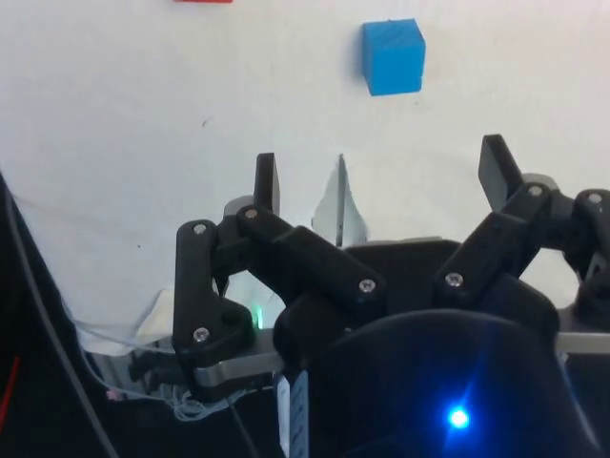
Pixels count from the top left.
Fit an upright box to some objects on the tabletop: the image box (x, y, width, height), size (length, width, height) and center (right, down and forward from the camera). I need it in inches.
- blue cube: [362, 19, 63, 76]; [2.0, 1.9, 2.1]; [3.2, -6.5, 21.8] in

